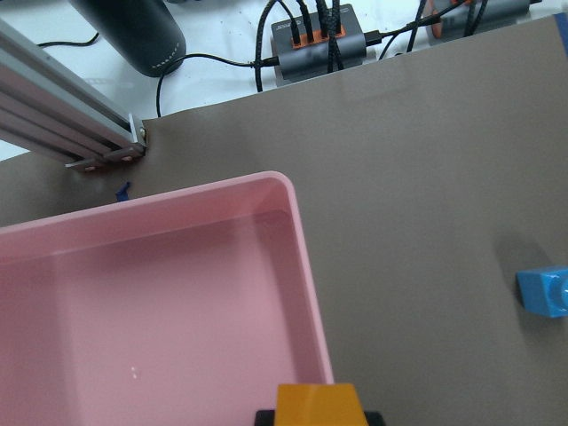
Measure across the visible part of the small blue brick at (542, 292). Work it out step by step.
Actual size ≈ 3.4 cm
Opposite edges: (542, 268), (542, 314)
Size in the image = 314 - 268 = 46 px
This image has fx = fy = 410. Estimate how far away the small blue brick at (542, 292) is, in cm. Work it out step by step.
Distance from the camera = focal length * actual size / size in the image = 410 * 3.4 / 46 = 30.3 cm
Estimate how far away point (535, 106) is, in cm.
34.0
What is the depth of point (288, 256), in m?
0.34
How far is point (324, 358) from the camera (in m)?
0.23
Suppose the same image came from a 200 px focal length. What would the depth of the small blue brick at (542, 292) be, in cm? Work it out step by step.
Distance from the camera = focal length * actual size / size in the image = 200 * 3.4 / 46 = 14.8 cm
